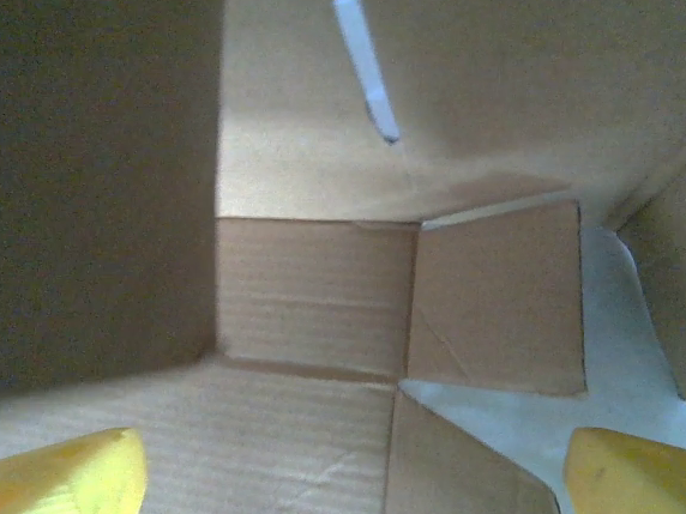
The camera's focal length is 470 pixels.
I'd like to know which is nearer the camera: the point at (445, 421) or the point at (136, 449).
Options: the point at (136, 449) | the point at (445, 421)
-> the point at (136, 449)
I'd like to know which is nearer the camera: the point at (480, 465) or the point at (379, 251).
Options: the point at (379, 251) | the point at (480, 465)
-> the point at (480, 465)
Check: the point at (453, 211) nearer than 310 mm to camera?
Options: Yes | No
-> Yes
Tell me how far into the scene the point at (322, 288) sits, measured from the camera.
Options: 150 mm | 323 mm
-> 150 mm
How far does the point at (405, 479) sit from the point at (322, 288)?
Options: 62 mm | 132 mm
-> 62 mm
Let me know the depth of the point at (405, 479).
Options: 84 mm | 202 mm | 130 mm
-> 130 mm
